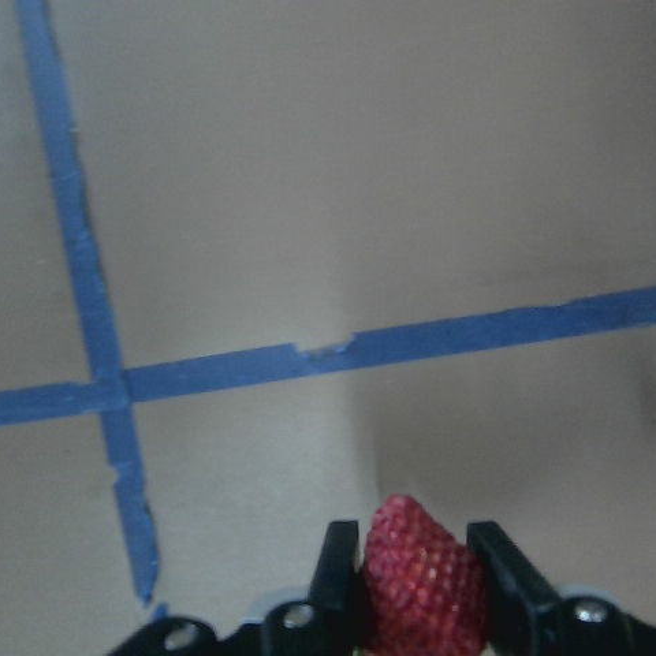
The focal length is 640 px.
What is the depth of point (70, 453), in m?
0.182
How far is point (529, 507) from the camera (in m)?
0.176
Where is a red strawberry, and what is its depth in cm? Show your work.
Position in the image: (424, 580)
Opposite edges: (364, 575), (483, 575)
Size in the image = 483 - 364 = 119 px
Real size ~ 2.5 cm
Depth = focal length * real size / size in the image = 640 * 2.5 / 119 = 13.4 cm
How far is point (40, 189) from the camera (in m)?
0.176
